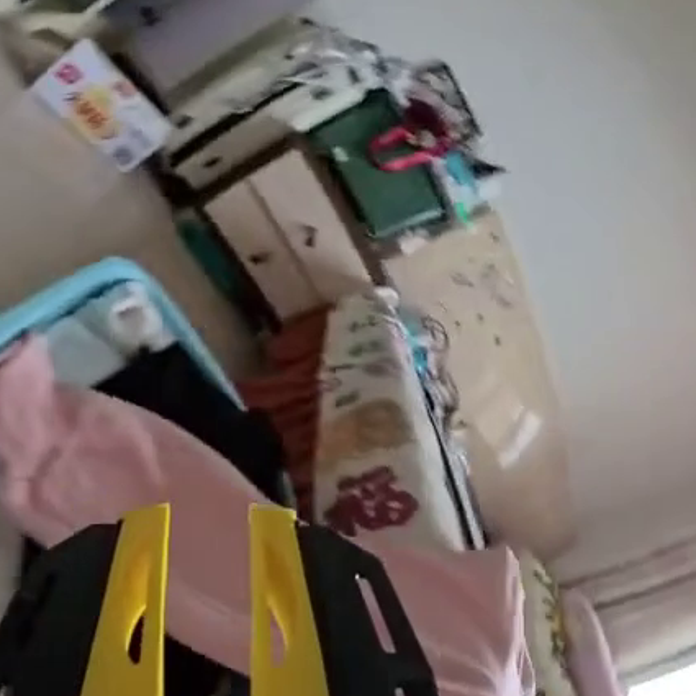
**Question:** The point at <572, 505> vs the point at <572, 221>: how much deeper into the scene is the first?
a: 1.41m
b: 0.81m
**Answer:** b: 0.81m

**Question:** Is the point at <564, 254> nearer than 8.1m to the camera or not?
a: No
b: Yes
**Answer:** b: Yes

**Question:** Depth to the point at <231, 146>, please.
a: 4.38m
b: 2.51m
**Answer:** b: 2.51m

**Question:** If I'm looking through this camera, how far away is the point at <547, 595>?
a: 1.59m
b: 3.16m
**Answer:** b: 3.16m

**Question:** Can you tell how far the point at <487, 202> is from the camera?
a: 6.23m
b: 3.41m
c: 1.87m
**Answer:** b: 3.41m

